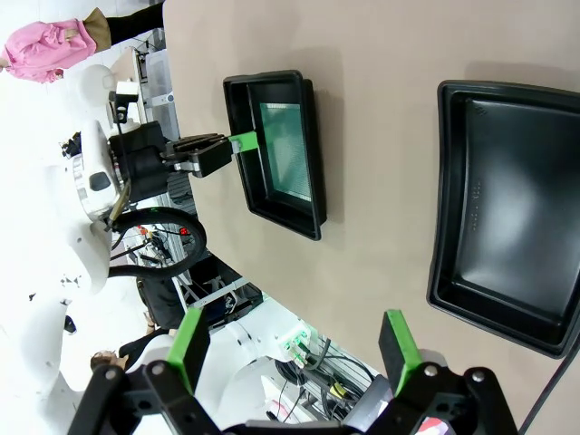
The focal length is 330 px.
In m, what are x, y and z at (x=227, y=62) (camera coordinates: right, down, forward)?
(-0.093, -0.243, 0.434)

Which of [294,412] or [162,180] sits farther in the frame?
[294,412]

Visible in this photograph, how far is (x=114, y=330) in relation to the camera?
2.723m

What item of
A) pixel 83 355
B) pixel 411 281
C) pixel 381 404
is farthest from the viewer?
pixel 83 355

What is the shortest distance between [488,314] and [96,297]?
10.326 ft

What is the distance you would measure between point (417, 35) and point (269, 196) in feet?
0.980

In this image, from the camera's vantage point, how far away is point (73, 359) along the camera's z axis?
2.420 meters

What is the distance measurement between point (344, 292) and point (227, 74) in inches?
14.11

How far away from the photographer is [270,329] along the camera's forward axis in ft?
2.514

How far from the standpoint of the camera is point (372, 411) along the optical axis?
0.596 m

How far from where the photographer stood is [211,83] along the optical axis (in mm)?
490

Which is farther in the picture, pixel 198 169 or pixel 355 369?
pixel 355 369

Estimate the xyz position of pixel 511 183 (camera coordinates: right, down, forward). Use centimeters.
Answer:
(16.6, -3.2, 20.2)

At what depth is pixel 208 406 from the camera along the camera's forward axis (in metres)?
0.602

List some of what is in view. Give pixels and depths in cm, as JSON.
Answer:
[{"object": "bare tray", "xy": [508, 227], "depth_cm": 21.5}]

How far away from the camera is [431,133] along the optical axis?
244 millimetres

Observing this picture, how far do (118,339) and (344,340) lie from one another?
3049 millimetres

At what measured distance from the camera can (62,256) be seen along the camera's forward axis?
30.6 centimetres
